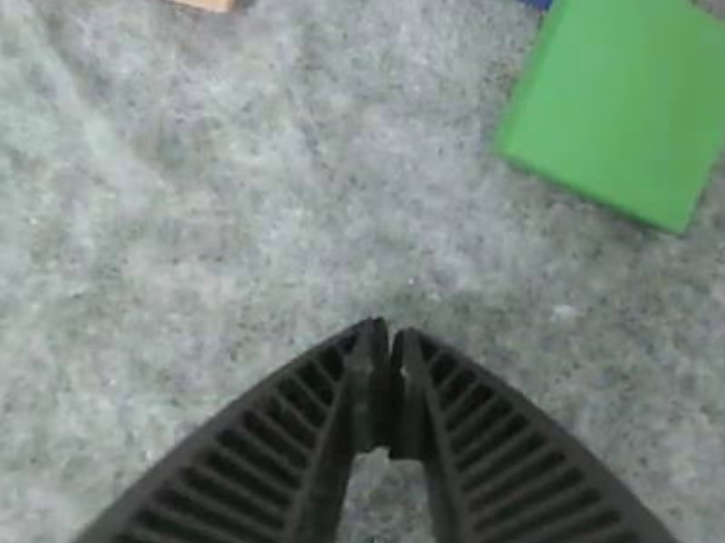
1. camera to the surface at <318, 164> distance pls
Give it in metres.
0.13 metres
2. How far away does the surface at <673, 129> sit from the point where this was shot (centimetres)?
13 centimetres
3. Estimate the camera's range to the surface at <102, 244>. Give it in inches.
5 inches
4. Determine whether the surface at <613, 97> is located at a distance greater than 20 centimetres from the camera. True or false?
false
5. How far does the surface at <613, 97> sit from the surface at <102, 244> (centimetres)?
8 centimetres
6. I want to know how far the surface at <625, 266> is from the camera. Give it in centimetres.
14 centimetres
